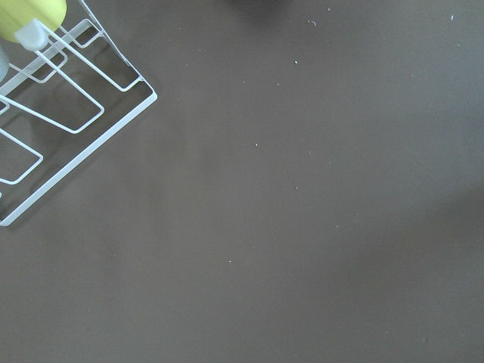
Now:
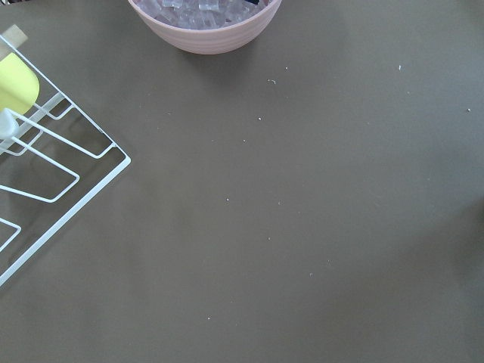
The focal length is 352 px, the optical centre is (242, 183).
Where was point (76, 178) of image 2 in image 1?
[101, 110]
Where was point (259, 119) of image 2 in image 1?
[296, 62]
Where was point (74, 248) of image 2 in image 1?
[96, 181]
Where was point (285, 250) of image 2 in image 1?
[312, 201]
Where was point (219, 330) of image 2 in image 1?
[239, 274]
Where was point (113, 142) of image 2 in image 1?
[140, 76]
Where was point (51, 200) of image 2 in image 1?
[74, 131]
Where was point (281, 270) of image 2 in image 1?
[306, 220]
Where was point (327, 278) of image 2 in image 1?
[352, 232]
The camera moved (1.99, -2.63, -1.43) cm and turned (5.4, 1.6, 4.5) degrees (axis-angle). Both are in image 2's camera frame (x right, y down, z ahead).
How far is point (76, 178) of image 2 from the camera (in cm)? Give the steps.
Match in image 1: (101, 110)
Lens distortion: small
With the camera's turn undone = (101, 110) rotated by (-5.4, -1.6, -4.5) degrees = (87, 155)
Disparity in y = 155 − 178 = -23 px
Pixels from centre = 155 − 183 = -28 px
Depth = (focal length × move down − pixels from centre × move ahead) / disparity = (352 × (-2.63) − (-28) × (-1.43)) / (-23) = (-925.76 − 40.04) / (-23) = -965.8 / (-23) = 42.0 cm
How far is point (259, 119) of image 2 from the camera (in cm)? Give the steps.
Match in image 1: (296, 62)
Lens distortion: small
With the camera's turn undone = (296, 62) rotated by (-5.4, -1.6, -4.5) degrees = (277, 95)
Disparity in y = 95 − 119 = -24 px
Pixels from centre = 95 − 183 = -88 px
Depth = (focal length × move down − pixels from centre × move ahead) / disparity = (352 × (-2.63) − (-88) × (-1.43)) / (-24) = (-925.76 − 125.84) / (-24) = -1051.6 / (-24) = 43.8 cm
